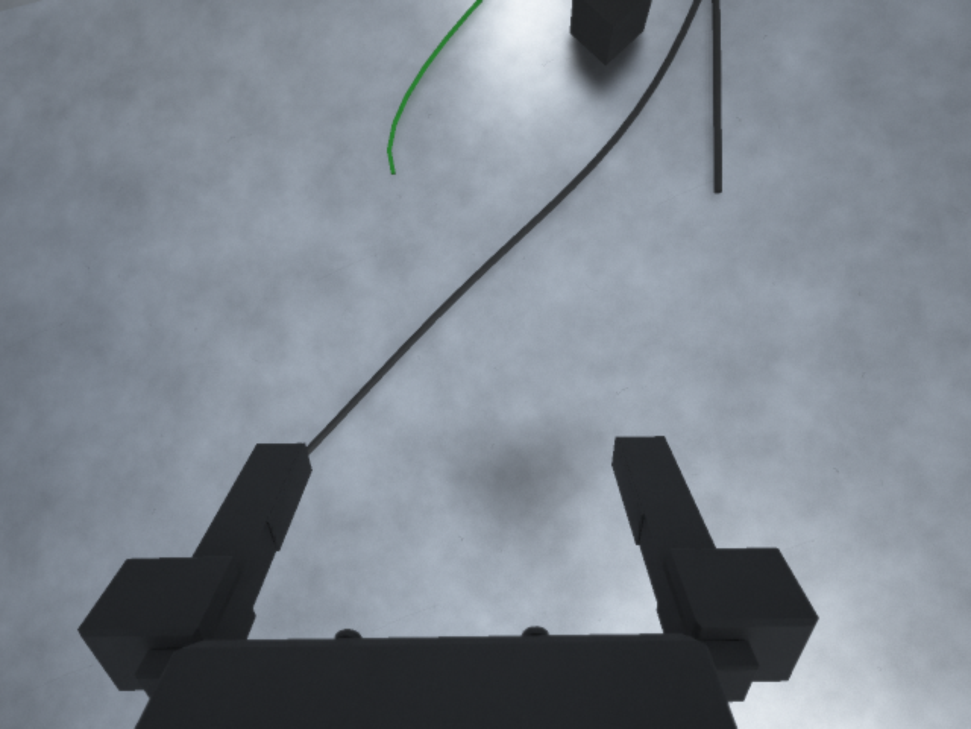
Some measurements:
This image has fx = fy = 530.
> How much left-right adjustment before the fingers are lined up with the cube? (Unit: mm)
right by 96
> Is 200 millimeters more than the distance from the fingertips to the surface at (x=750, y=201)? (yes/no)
no
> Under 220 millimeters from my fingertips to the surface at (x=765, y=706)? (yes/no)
no
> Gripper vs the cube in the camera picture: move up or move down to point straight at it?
up
